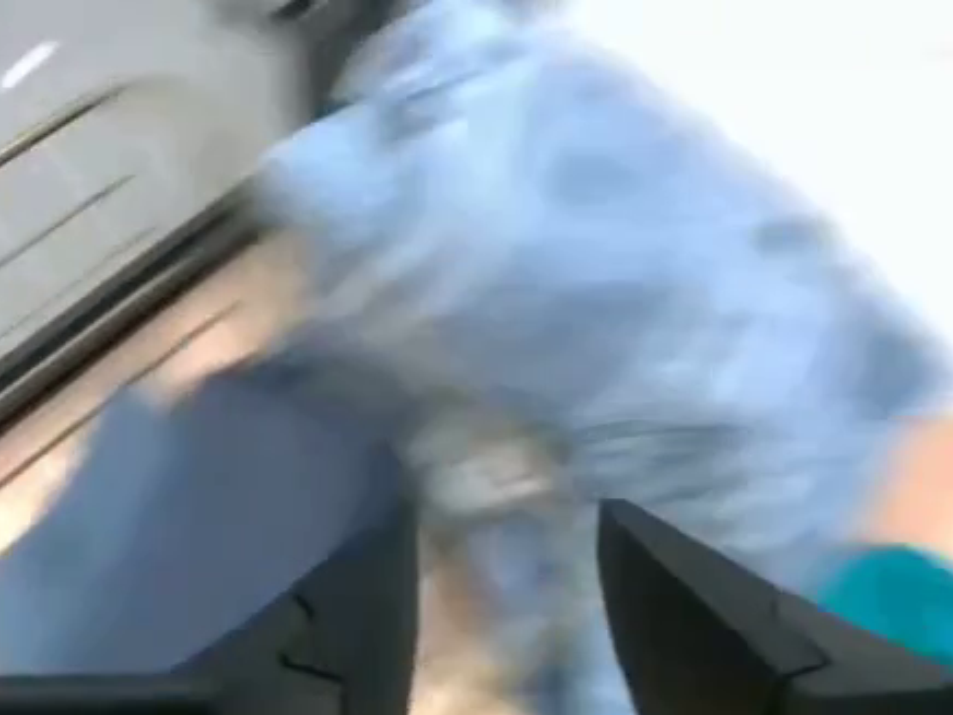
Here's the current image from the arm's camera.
To line the gripper up with the teal cloth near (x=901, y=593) in its own frame, it must move 6 inches down.
Measured left/right from the fingertips, the teal cloth sits 8 inches to the right.
The remaining forward travel before the fingers are even with the teal cloth is 7 inches.
